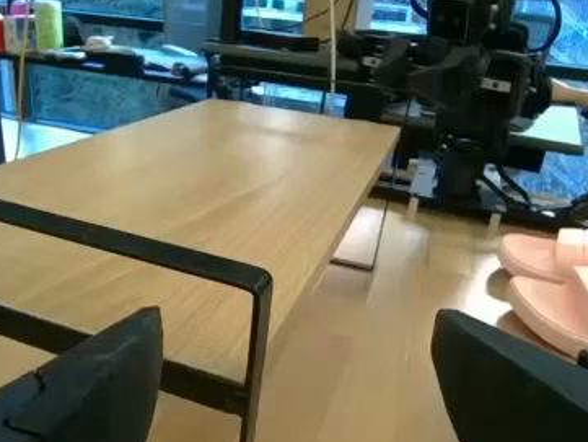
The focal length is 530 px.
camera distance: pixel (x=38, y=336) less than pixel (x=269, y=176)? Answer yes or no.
yes
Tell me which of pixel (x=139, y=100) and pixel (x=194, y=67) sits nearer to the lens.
pixel (x=194, y=67)
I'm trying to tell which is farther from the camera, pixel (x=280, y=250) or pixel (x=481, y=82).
pixel (x=481, y=82)
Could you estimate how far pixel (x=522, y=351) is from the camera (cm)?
9 cm
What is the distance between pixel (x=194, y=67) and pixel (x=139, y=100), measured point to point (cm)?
119 cm
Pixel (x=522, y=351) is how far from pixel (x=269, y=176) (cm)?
27 cm
